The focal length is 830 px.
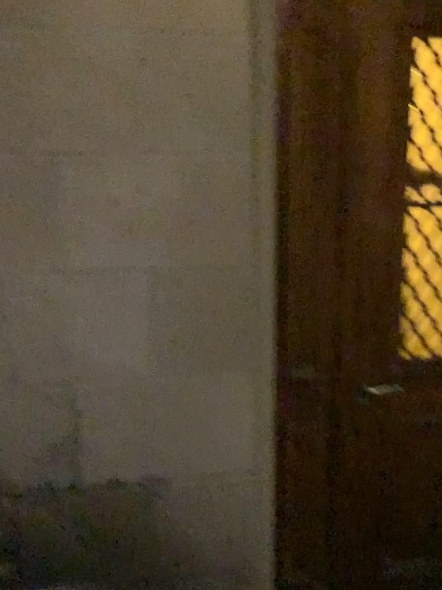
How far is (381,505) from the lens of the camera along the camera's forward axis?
2.93m

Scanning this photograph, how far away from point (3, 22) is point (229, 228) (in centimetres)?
76

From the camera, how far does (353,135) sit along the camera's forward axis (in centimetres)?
258

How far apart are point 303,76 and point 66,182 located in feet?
2.63

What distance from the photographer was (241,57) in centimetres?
223

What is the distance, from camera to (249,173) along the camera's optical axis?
2318mm

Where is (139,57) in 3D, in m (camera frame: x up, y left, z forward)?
(0.61, 0.21, 2.19)

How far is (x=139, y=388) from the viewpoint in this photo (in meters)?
2.30

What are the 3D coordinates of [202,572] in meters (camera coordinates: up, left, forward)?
(-0.81, 0.06, 2.40)

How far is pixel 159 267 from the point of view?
226 cm

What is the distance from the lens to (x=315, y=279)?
2637mm

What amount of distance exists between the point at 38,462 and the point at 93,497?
18 centimetres

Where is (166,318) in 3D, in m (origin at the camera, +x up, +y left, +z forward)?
(-0.06, 0.15, 2.29)

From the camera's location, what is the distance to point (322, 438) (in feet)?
9.10

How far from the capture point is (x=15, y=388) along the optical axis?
226cm

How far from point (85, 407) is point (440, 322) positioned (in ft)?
4.03
